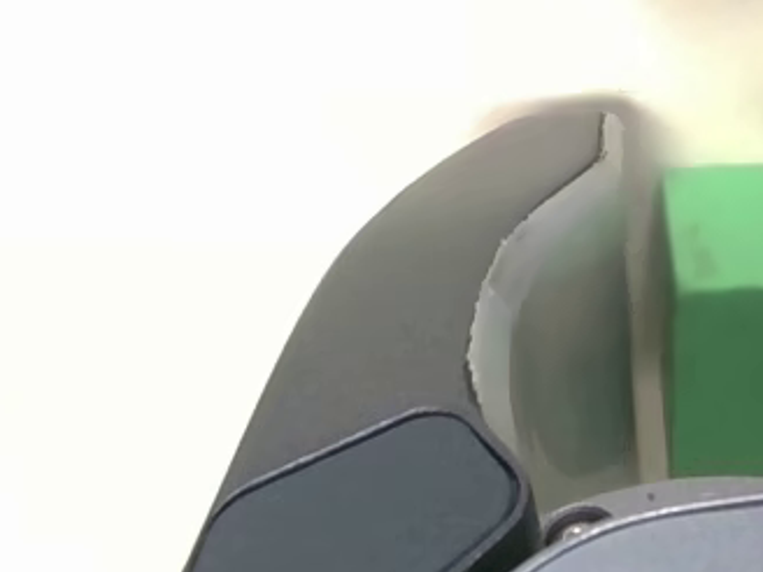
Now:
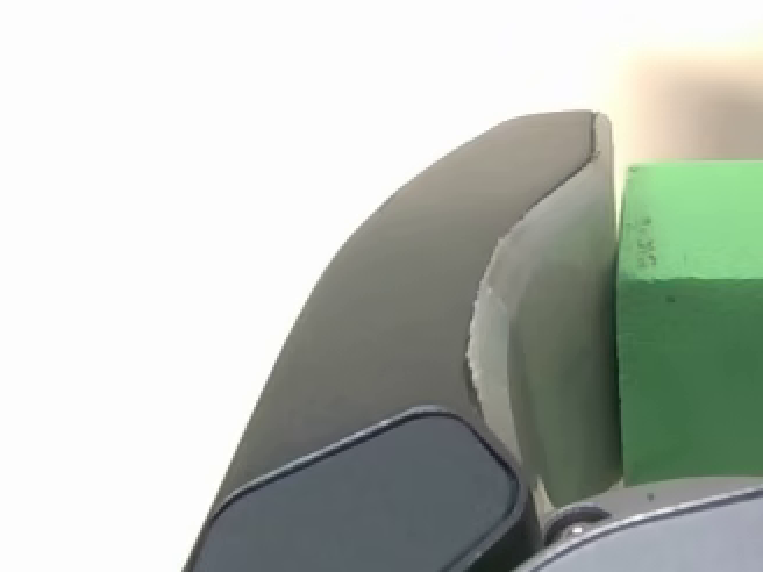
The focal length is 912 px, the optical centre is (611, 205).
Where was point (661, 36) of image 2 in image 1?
hidden
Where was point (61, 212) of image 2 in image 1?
out of view
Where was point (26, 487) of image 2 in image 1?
out of view
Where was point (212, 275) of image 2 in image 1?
out of view
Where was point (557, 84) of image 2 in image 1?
hidden
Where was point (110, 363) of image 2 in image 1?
out of view
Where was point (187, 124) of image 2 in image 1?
out of view
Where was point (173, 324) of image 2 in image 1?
out of view
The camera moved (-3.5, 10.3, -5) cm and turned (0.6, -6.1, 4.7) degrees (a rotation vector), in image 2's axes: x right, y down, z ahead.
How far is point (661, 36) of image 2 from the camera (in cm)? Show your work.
Same point in image 1: hidden, so can't triangulate
Estimated depth ≈ 22.7 cm
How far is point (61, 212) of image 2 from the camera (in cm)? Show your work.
Same point in image 1: out of view, so can't triangulate
Estimated depth ≈ 26.0 cm
